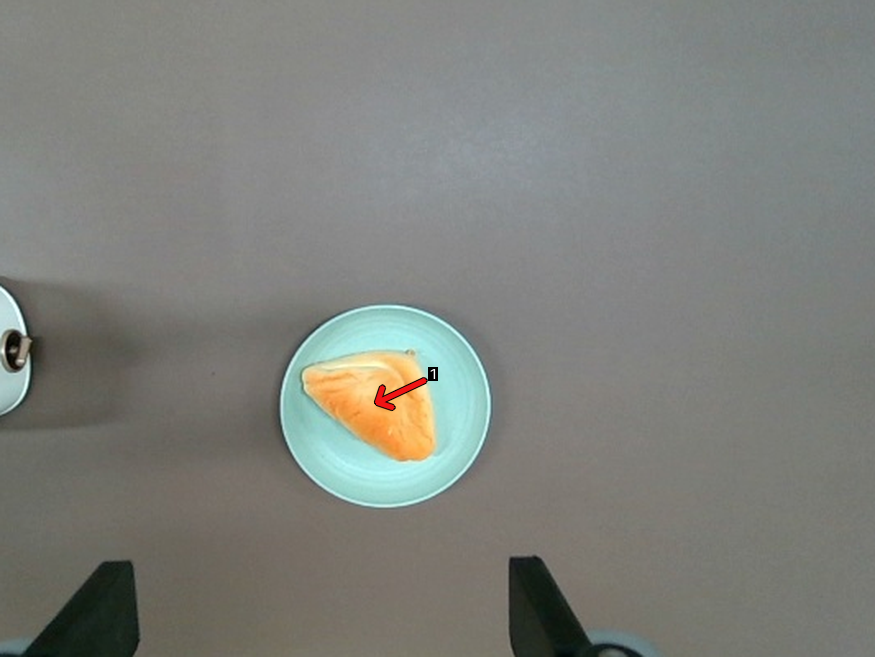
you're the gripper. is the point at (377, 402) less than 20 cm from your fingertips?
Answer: No
